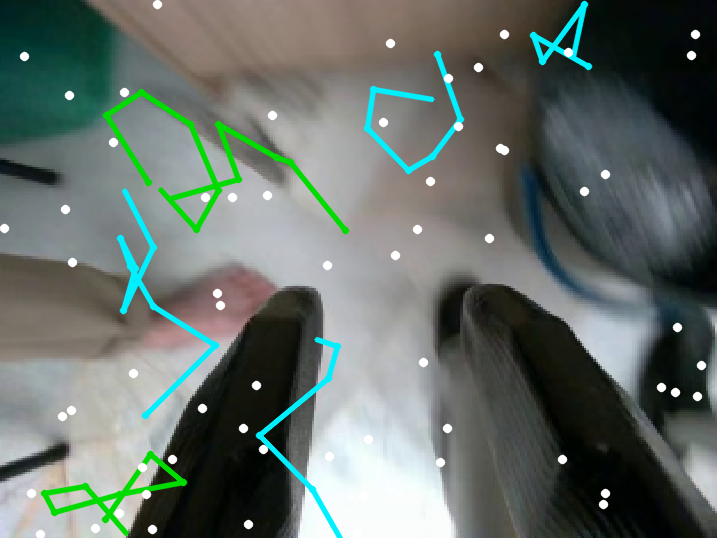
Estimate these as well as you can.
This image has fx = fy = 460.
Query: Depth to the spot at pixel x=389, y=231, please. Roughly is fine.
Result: 24in
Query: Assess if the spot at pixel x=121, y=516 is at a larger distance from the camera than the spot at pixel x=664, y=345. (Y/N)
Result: Y
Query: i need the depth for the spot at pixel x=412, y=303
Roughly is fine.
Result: 24in
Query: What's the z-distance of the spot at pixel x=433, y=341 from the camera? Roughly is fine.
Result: 23in
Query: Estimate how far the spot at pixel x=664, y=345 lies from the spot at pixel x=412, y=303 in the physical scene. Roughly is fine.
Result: 12in
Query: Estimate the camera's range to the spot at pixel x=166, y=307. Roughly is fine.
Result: 24in
